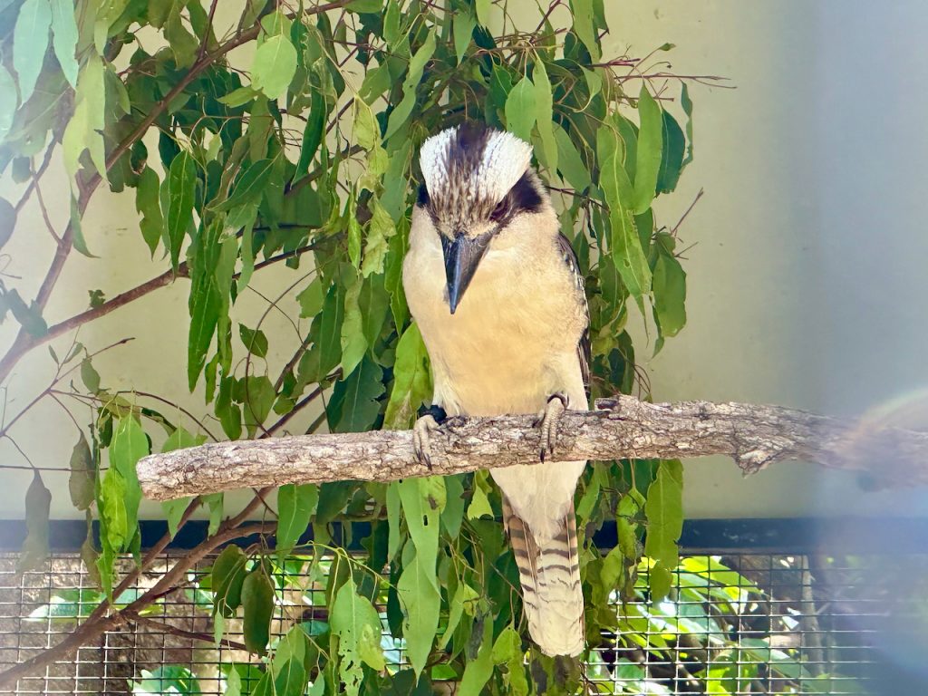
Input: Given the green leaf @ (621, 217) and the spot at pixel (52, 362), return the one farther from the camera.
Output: The spot at pixel (52, 362)
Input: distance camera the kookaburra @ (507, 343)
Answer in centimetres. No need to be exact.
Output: 110 centimetres
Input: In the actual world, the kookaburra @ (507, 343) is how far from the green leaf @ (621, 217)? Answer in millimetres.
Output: 142 millimetres
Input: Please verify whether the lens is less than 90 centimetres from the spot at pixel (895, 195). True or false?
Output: False
